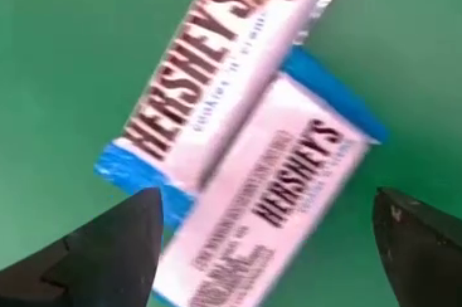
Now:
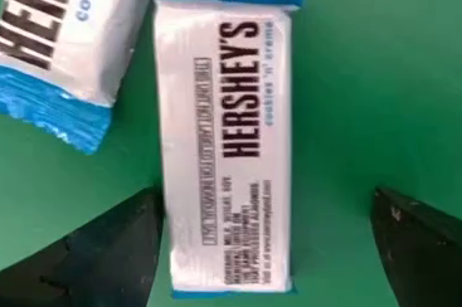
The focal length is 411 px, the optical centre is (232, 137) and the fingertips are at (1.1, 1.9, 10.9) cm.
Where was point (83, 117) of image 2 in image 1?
[177, 202]
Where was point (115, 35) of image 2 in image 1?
[218, 145]
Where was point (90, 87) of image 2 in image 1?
[189, 181]
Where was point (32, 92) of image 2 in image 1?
[142, 174]
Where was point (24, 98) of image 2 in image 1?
[135, 177]
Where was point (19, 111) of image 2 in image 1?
[129, 186]
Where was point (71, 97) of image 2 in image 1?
[172, 185]
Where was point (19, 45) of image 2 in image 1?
[144, 140]
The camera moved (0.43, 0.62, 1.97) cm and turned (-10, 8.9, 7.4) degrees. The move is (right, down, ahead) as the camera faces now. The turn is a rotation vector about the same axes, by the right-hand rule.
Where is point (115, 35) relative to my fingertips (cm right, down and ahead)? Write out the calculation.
Same point in image 1: (218, 145)
Lens distortion: small
Without the rotation = (218, 145) rotated by (10, -8.9, -7.4) degrees = (149, 78)
Shift in y = 78 - 35 = 43 px
Pixels from centre = 78 - 137 = -59 px
Depth = (focal length · move down - pixels from centre · move ahead) / shift = (411 · 0.62 - (-59) · 1.97) / 43 = (254.82 - (-116.23)) / 43 = 371.05 / 43 = 8.6 cm
Right of the camera = (x - centre x) · depth / focal length = (115 - 232) · 8.6 / 411 = -2.4 cm
Down from the camera = (y - centre y) · depth / focal length = (35 - 137) · 8.6 / 411 = -2.1 cm
From the fingertips = (right, down, depth) - fingertips = (-2.4, -2.1, 8.6) - (1.1, 1.9, 10.9) = (-3.5, -4.0, -2.3) cm
Between the fingers? no
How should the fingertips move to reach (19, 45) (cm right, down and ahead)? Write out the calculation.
Same point in image 1: (144, 140)
Lens distortion: small
Without the rotation = (144, 140) rotated by (10, -8.9, -7.4) degrees = (69, 82)
Shift in x = 69 - 19 = 50 px
Pixels from centre = 69 - 232 = -163 px
Depth = (focal length · move right - pixels from centre · move ahead) / shift = (411 · 0.43 - (-163) · 1.97) / 50 = (176.73 - (-321.11)) / 50 = 497.84 / 50 = 10.0 cm
Right of the camera = (x - centre x) · depth / focal length = (19 - 232) · 10.0 / 411 = -5.2 cm
Down from the camera = (y - centre y) · depth / focal length = (45 - 137) · 10.0 / 411 = -2.2 cm
From the fingertips = (right, down, depth) - fingertips = (-5.2, -2.2, 10.0) - (1.1, 1.9, 10.9) = (-6.3, -4.1, -0.9) cm
Between the fingers? no
